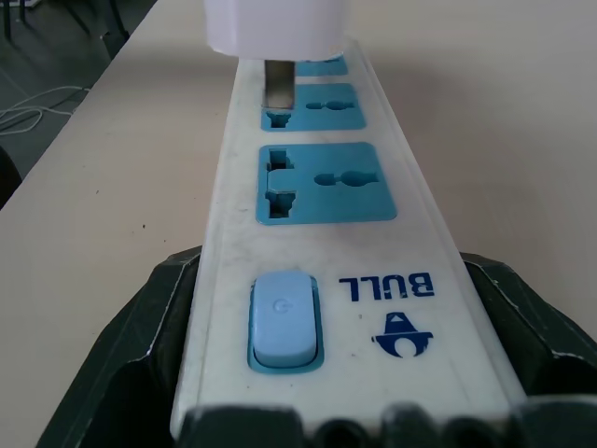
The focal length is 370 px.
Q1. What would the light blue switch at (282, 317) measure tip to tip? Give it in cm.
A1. 1.7

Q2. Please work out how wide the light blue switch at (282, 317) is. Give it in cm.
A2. 1.1

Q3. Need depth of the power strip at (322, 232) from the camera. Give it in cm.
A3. 7.7

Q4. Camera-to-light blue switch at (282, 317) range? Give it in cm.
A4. 6.5

